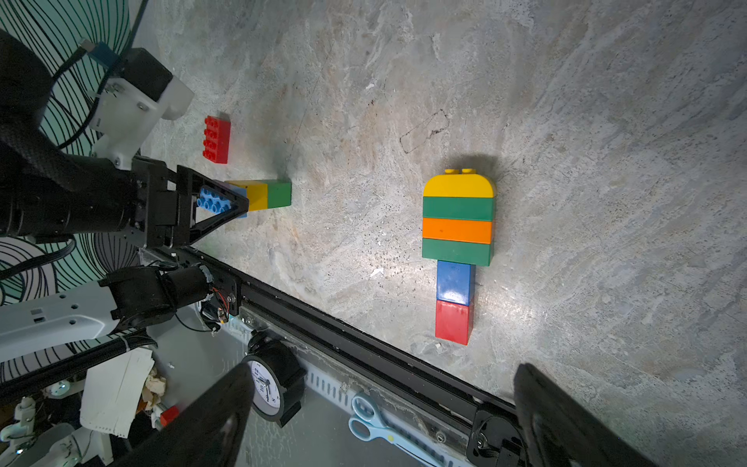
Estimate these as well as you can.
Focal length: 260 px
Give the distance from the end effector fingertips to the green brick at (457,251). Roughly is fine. 17 cm.
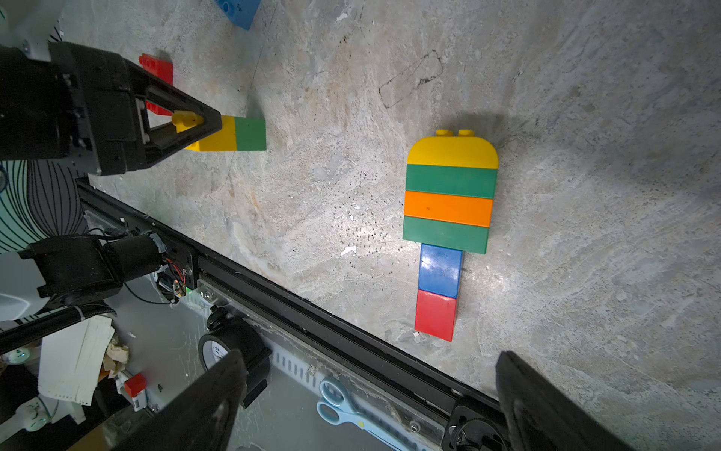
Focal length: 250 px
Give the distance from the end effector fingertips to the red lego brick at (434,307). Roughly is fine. 13 cm.
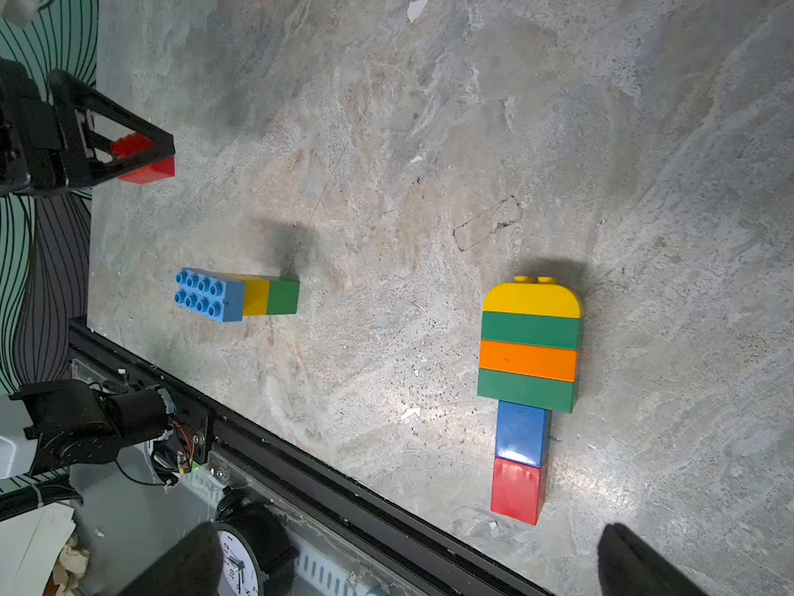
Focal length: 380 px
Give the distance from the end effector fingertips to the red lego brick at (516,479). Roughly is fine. 19 cm.
